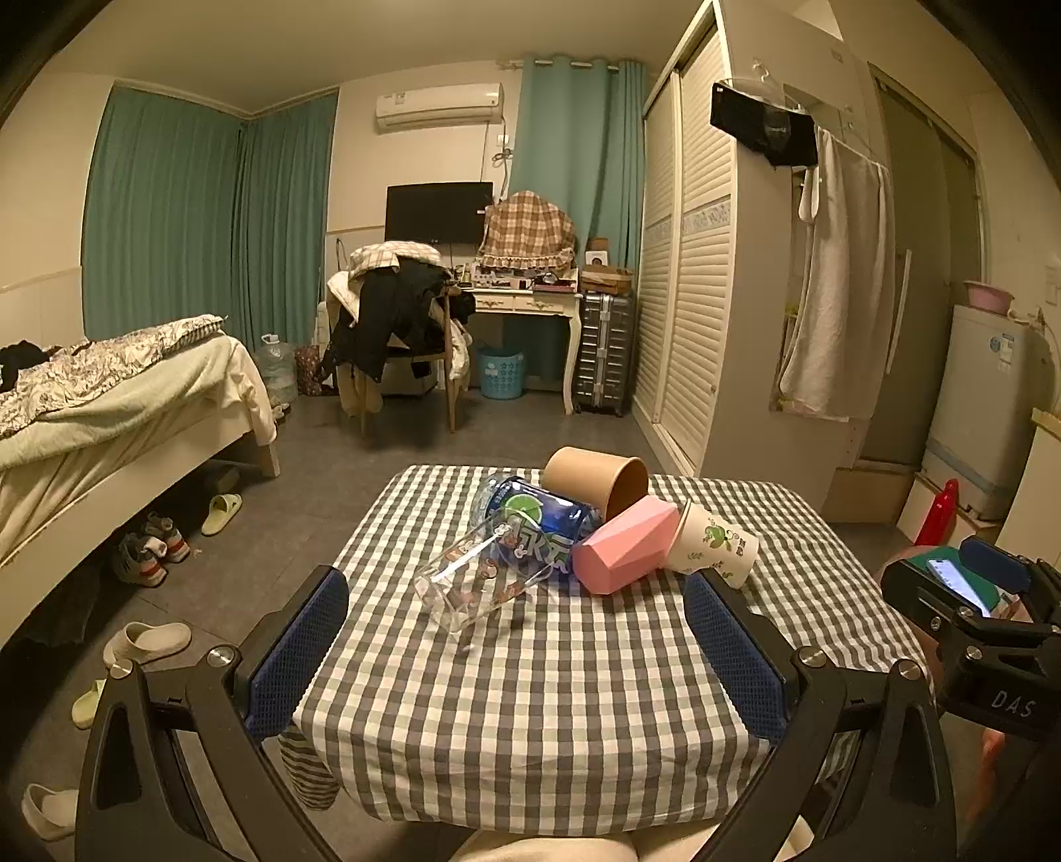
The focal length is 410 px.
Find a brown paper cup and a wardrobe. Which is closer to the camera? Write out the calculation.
Brown paper cup: at (597, 478), depth ≈ 38.4 cm
Wardrobe: at (703, 266), depth ≈ 137.4 cm
Compare the depths: 38.4 < 137.4
Answer: brown paper cup
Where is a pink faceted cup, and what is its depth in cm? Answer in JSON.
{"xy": [627, 548], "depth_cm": 32.1}
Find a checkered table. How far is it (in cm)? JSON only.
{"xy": [564, 697], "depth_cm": 23.9}
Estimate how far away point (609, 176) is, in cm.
216.0
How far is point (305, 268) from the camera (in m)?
2.640
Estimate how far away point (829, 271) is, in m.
0.893
